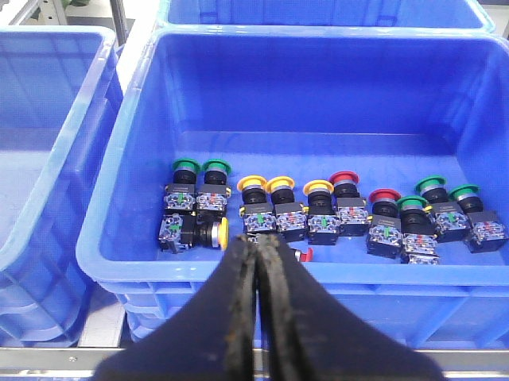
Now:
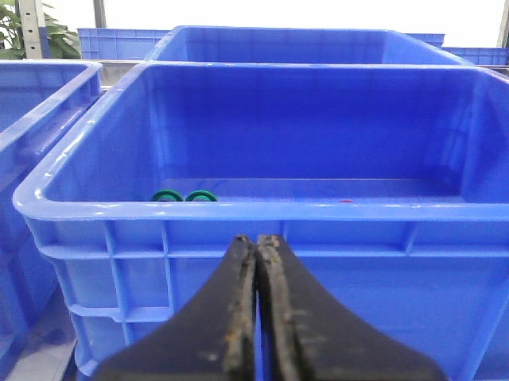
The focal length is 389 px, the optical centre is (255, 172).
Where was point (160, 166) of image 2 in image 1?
[176, 122]
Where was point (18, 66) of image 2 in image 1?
[35, 33]
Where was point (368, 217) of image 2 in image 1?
[346, 279]
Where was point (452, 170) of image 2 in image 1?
[453, 129]
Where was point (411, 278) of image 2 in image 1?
[378, 300]
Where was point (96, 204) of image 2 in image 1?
[140, 263]
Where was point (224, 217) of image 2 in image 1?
hidden
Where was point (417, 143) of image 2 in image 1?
[424, 104]
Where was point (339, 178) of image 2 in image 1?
[345, 132]
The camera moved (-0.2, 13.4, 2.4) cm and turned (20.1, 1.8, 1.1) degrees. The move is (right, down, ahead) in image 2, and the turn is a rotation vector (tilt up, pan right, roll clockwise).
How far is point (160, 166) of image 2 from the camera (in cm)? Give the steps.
In image 1: (176, 122)
Lens distortion: small
Without the rotation = (176, 122) rotated by (-20.1, -1.8, -1.1) degrees = (162, 262)
Disparity in y = 262 - 166 = 96 px
Pixels from centre = 262 - 172 = 90 px
Depth = (focal length * move down - pixels from centre * move ahead) / disparity = (389 * 13.4 - 90 * 2.4) / 96 = (5212.6 - 216) / 96 = 4996.6 / 96 = 52.0 cm
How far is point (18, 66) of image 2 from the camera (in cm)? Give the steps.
In image 1: (35, 33)
Lens distortion: small
Without the rotation = (35, 33) rotated by (-20.1, -1.8, -1.1) degrees = (31, 178)
Disparity in y = 178 - 66 = 112 px
Pixels from centre = 178 - 172 = 6 px
Depth = (focal length * move down - pixels from centre * move ahead) / disparity = (389 * 13.4 - 6 * 2.4) / 112 = (5212.6 - 14.4) / 112 = 5198.2 / 112 = 46.4 cm
